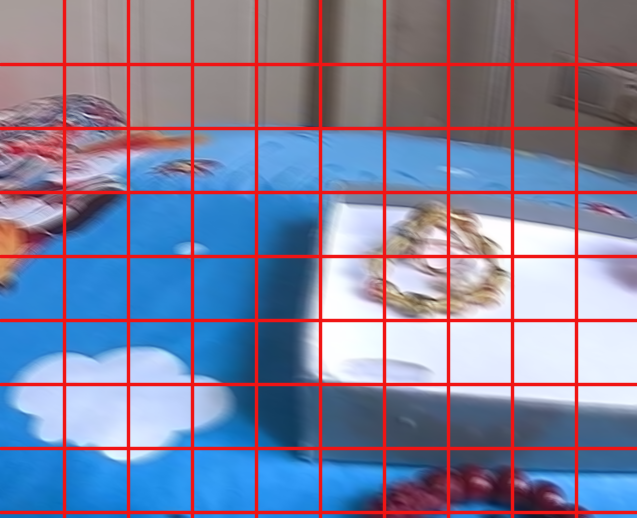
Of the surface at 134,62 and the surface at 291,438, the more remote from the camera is the surface at 134,62.
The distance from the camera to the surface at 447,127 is eighty-five centimetres.
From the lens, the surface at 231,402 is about eighteen centimetres away.
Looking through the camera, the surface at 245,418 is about eighteen centimetres away.
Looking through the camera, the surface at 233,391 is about nineteen centimetres away.
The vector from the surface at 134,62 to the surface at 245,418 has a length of ninety centimetres.
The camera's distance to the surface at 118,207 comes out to thirty-four centimetres.
